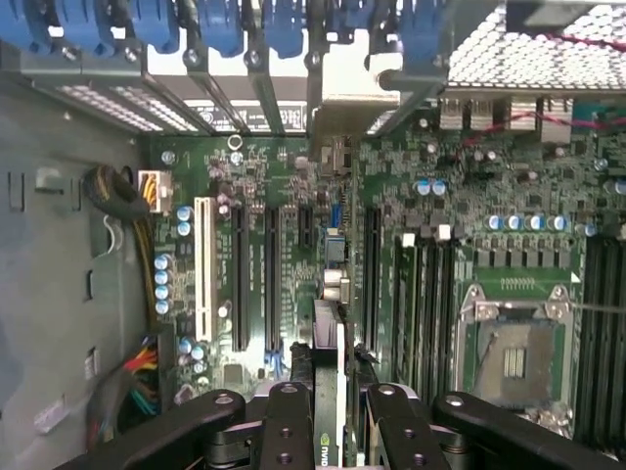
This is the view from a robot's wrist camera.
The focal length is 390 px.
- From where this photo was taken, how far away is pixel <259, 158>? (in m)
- 0.237 m.
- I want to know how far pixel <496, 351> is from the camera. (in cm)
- 24.7 cm.
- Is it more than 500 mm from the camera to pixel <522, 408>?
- Nope.
